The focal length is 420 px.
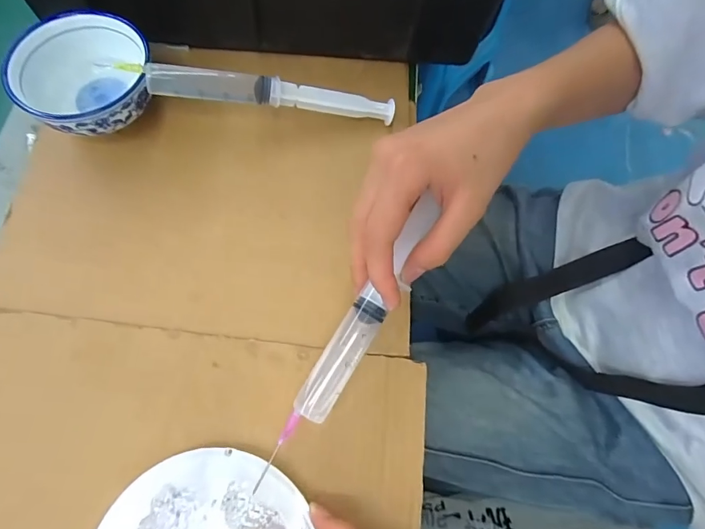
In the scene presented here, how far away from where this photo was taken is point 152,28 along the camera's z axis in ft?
1.14

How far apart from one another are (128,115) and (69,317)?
0.491 feet

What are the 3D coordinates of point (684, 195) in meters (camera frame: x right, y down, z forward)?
(0.218, -0.046, 0.286)

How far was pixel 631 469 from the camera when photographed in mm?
365

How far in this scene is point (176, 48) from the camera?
36.9 cm

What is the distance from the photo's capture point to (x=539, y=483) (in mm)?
374

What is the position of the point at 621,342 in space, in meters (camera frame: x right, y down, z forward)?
(0.226, 0.065, 0.369)

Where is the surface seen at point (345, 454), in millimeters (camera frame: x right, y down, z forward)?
(-5, 119, 270)

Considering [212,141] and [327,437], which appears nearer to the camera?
[327,437]

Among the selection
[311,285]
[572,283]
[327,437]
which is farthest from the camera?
[572,283]

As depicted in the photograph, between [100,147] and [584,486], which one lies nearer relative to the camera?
[100,147]

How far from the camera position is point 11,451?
0.25 metres

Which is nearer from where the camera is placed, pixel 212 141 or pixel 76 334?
pixel 76 334

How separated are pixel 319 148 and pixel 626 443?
0.35 metres

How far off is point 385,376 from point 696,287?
22.0 centimetres

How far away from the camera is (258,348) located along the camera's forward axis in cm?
28.1

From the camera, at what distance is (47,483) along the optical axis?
0.25 metres

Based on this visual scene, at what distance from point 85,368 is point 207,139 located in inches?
7.40

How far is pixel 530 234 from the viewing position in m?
0.44

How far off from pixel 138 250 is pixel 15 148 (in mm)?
144

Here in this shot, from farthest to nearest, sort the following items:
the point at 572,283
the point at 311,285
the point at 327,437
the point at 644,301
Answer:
the point at 572,283, the point at 644,301, the point at 311,285, the point at 327,437

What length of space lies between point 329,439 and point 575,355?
24.7 centimetres

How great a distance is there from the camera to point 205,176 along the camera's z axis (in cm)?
32.5
